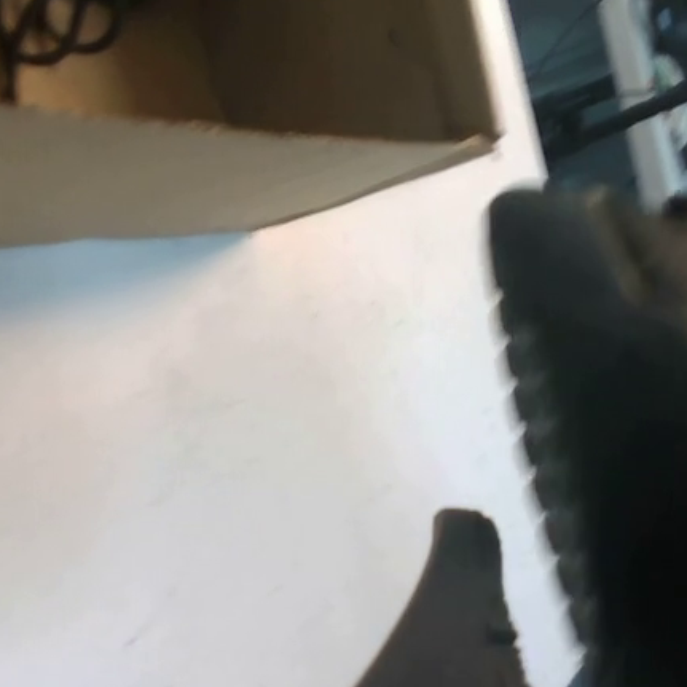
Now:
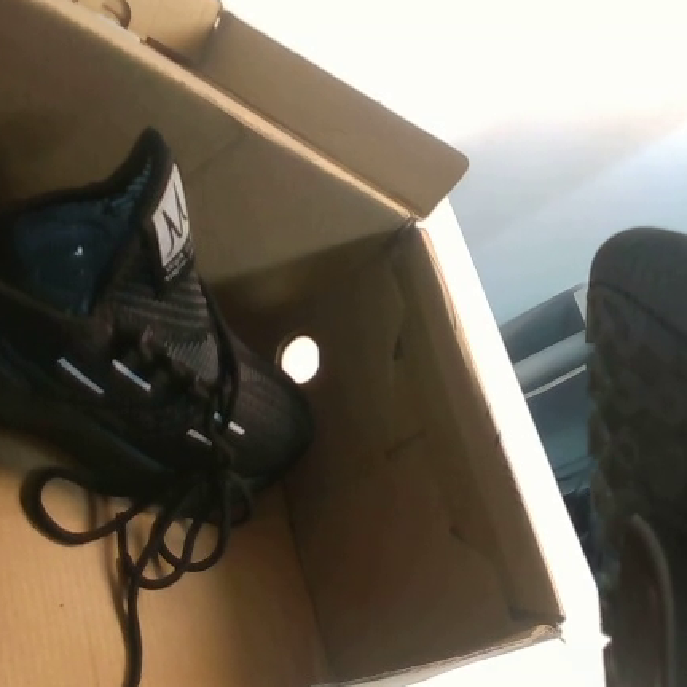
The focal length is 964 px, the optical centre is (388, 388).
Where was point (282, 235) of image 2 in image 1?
out of view
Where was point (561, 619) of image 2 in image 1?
[499, 136]
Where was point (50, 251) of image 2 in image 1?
out of view
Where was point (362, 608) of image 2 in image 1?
[284, 124]
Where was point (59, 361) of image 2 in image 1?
out of view
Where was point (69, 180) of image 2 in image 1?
out of view
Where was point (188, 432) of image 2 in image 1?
out of view
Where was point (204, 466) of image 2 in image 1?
out of view
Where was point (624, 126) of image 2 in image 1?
out of view
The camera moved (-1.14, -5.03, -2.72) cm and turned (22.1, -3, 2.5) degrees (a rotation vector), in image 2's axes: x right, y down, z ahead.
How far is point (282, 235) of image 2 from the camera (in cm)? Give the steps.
In image 1: out of view, so can't triangulate
Depth ~ 44.7 cm
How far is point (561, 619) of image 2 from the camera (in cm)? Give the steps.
In image 1: (499, 136)
Lens distortion: small
Without the rotation = (499, 136) rotated by (-22.1, 3, -2.5) degrees = (545, 508)
Disparity in y = 508 - 619 = -111 px
Pixels from centre = 508 - 388 = 120 px
Depth = (focal length * move down - pixels from centre * move ahead) / disparity = (964 * (-5.03) - 120 * (-2.72)) / (-111) = (-4848.92 - (-326.4)) / (-111) = -4522.52 / (-111) = 40.7 cm
